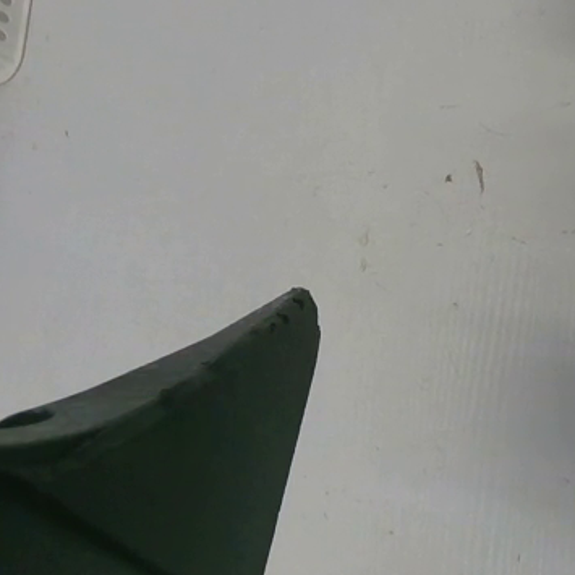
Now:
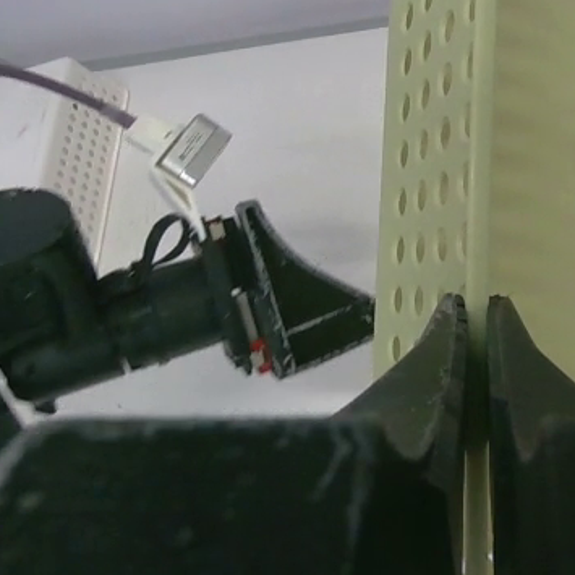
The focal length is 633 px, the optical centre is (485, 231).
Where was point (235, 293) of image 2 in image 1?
out of view
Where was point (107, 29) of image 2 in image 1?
out of view
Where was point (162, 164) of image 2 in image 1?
out of view
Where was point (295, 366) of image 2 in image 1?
out of view
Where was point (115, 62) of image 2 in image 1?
out of view
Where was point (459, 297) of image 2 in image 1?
moved
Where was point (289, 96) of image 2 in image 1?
out of view
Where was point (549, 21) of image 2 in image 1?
out of view
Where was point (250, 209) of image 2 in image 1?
out of view
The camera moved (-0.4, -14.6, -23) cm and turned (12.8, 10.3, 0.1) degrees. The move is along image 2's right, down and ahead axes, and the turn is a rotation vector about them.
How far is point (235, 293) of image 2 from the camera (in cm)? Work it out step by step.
Match in image 1: out of view, so can't triangulate
Depth: about 36.6 cm
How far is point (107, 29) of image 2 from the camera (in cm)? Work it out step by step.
Match in image 1: out of view, so can't triangulate
Depth: about 78.1 cm
